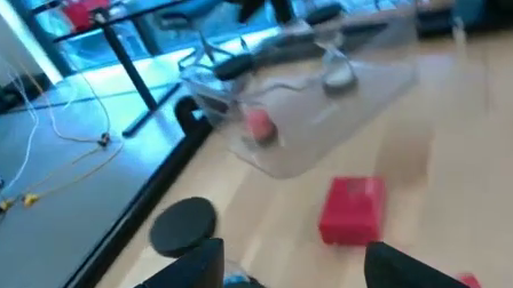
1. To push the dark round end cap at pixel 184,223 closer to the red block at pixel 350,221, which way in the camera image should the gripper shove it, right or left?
right
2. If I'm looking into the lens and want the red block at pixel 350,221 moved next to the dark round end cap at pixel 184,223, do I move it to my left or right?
right
